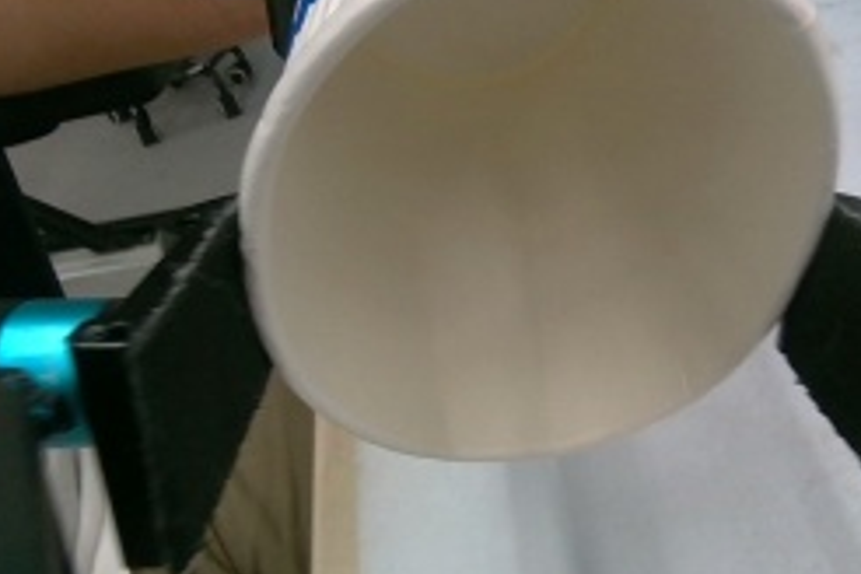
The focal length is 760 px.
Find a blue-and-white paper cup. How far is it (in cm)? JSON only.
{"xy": [537, 173], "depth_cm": 13.7}
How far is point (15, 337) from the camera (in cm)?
8.1
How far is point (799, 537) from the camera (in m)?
0.190
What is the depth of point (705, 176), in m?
0.109
